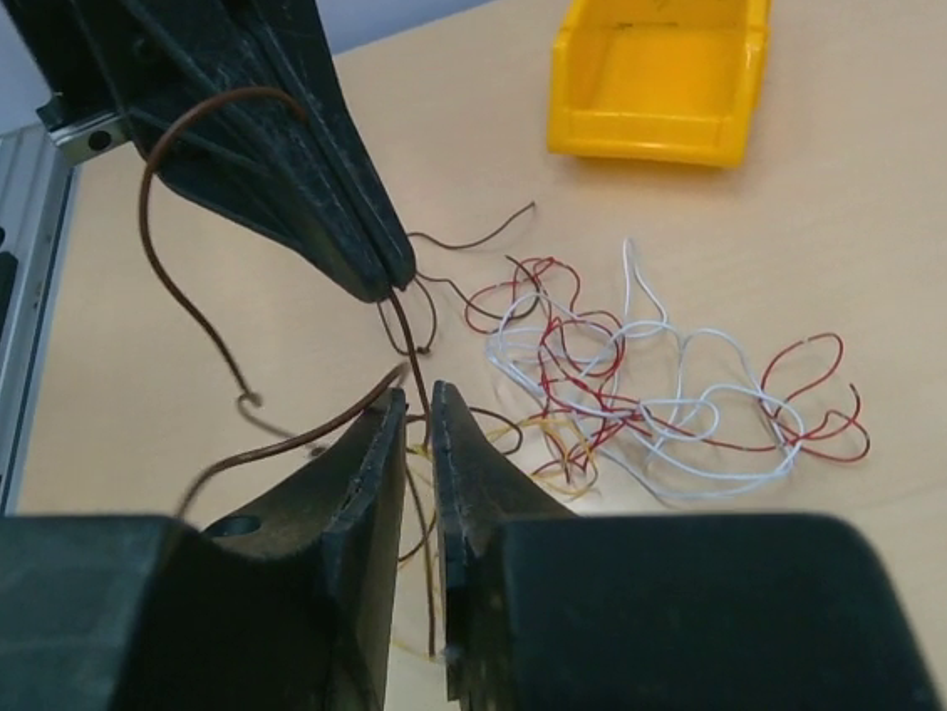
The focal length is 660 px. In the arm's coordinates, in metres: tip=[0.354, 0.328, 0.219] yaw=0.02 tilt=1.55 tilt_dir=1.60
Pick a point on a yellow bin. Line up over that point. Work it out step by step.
Yellow bin: at (661, 47)
Going straight down, the gripper lands at: (510, 619)
Gap right in the picture: about 0.143 m
Gap up in the picture: about 0.389 m
Picture right, in the arm's axes = (cos(yaw), sin(yaw)) = (cos(0.02), sin(0.02)) = (1.000, 0.020)
Picture up, in the arm's axes = (-sin(yaw), cos(yaw)) = (-0.020, 1.000)
Move = gap right * picture right + gap up * picture up = 0.143 * (1.000, 0.020) + 0.389 * (-0.020, 1.000) = (0.135, 0.392) m
New position = tip + move = (0.354, 0.328) + (0.135, 0.392) = (0.489, 0.720) m
Length of the move = sqrt(0.135^2 + 0.392^2) = 0.415 m
Lined up before moving (within 0.02 m)? 0.415 >= 0.02, so no
